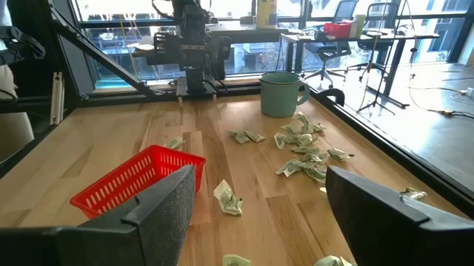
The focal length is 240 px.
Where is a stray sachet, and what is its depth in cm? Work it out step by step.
Pixel: (231, 203)
Edges: (216, 187), (241, 214)
Apparent size = √((241 − 216)² + (214 − 187)²) = 37 px
True size ≈ 5.4 cm
Distance = focal length × true size / apparent size = 240 × 5.4 / 37 = 35.0 cm
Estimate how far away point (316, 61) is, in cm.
344.4
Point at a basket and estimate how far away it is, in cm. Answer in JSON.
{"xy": [158, 161], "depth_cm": 41.9}
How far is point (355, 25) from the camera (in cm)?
243.4
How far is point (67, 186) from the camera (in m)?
0.411
